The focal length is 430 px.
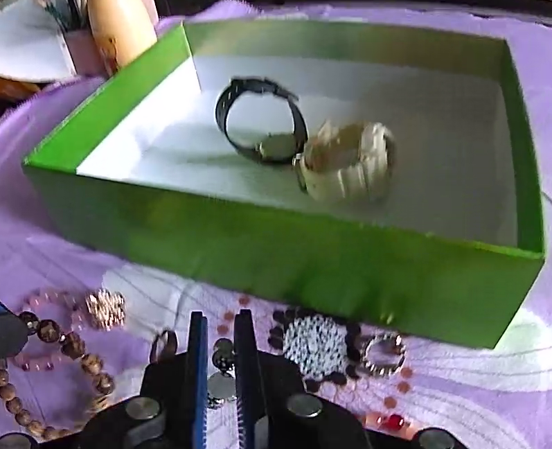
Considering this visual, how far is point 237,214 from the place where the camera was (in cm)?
18.0

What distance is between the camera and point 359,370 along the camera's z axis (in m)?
0.195

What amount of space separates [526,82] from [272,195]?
0.941 feet

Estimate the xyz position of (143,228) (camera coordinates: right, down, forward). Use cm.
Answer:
(-7.0, 0.2, 21.9)

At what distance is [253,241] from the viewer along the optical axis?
7.49 inches

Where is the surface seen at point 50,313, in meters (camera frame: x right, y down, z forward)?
(-0.139, 0.057, 0.234)

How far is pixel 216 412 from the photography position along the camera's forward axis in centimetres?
18.7

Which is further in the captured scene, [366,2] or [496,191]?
[366,2]

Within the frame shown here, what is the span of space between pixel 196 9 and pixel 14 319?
1.821m

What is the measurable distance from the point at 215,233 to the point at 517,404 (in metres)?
0.169

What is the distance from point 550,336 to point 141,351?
0.219 m

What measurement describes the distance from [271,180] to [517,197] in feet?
0.529

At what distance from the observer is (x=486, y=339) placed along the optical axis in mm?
181

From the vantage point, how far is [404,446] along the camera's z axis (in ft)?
0.230

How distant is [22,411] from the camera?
0.593 feet

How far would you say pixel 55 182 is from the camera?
8.65 inches

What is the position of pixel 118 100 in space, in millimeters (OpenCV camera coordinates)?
(-116, -93, 293)

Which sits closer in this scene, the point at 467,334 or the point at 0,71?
the point at 467,334

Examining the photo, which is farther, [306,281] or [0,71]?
[0,71]

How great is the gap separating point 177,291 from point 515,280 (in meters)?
0.176

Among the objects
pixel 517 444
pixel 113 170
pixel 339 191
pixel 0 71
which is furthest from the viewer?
pixel 0 71

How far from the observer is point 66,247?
0.272 meters

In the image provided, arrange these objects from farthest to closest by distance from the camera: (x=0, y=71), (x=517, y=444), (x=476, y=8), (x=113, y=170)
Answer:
(x=476, y=8) > (x=0, y=71) > (x=113, y=170) > (x=517, y=444)
